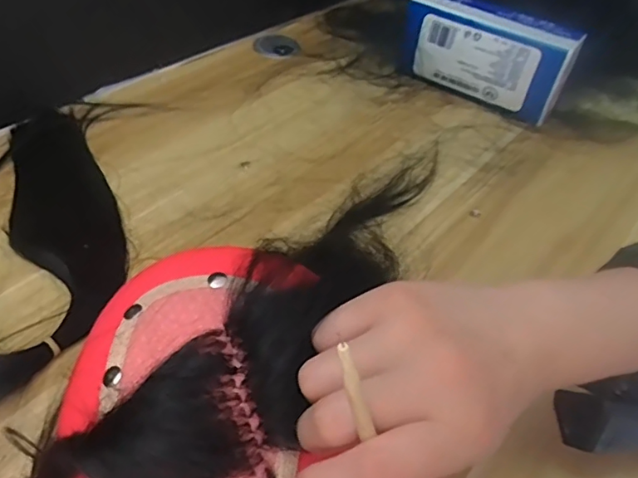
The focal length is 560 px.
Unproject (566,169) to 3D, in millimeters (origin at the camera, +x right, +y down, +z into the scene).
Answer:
(257, -72, 600)

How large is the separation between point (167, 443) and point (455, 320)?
0.12 m

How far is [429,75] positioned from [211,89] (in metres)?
0.25

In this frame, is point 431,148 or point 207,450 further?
point 431,148

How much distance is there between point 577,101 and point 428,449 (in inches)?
22.44

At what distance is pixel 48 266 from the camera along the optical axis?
0.41 metres

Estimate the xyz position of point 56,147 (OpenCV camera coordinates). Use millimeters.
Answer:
(-244, -85, 506)

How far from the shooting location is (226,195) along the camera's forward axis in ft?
1.59

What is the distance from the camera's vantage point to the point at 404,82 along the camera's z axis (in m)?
0.66

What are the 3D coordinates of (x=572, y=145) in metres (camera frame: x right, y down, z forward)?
(0.269, -0.099, 0.613)

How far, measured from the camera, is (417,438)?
189 millimetres

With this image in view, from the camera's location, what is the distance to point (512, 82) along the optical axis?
2.001ft

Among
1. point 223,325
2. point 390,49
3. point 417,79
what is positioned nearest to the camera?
point 223,325

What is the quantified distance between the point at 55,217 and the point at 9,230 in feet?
0.11

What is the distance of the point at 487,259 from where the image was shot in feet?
1.61

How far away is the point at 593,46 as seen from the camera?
0.67 meters

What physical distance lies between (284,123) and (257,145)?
0.05 meters

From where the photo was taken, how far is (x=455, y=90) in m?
0.65

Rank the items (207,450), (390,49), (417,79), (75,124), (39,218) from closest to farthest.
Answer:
(207,450) < (39,218) < (75,124) < (417,79) < (390,49)

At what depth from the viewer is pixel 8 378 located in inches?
13.28

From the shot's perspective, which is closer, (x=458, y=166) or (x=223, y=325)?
(x=223, y=325)

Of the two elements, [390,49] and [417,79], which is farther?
[390,49]

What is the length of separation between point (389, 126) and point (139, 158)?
0.26 meters
